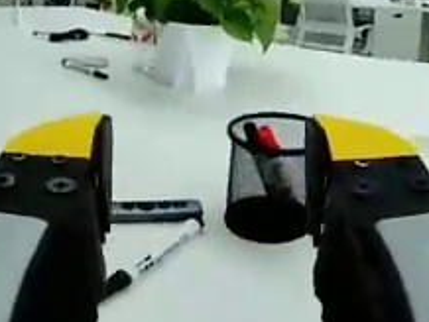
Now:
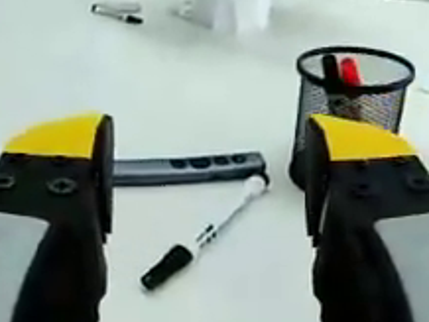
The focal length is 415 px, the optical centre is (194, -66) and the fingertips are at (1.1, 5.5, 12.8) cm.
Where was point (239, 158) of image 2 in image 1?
[179, 203]
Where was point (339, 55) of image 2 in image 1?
[260, 122]
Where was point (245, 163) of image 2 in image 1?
[184, 208]
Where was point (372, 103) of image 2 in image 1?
[289, 164]
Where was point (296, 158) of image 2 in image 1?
[230, 206]
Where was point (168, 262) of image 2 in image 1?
[111, 282]
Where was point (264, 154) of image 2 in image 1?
[202, 201]
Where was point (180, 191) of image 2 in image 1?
[127, 229]
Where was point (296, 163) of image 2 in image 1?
[230, 211]
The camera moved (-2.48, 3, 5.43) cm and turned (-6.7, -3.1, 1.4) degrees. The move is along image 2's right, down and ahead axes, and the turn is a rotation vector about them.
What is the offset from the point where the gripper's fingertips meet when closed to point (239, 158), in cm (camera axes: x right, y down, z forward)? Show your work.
Same point in image 1: (179, 203)
Lens distortion: too large to triangulate
Depth by eye ~ 29.2 cm
Right of the camera ~ 3.5 cm
Down from the camera ~ 17.7 cm
From the fingertips = (right, down, depth) - fingertips = (3.5, 17.7, 29.2) - (1.1, 5.5, 12.8) = (2.4, 12.2, 16.4) cm
Would the fingertips close on that exact spot? no
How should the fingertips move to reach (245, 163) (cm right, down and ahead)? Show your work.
Same point in image 1: (184, 208)
Lens distortion: too large to triangulate
Depth by eye ~ 28.3 cm
Right of the camera ~ 3.9 cm
Down from the camera ~ 17.8 cm
From the fingertips = (right, down, depth) - fingertips = (3.9, 17.8, 28.3) - (1.1, 5.5, 12.8) = (2.8, 12.3, 15.5) cm
Would the fingertips close on that exact spot? no
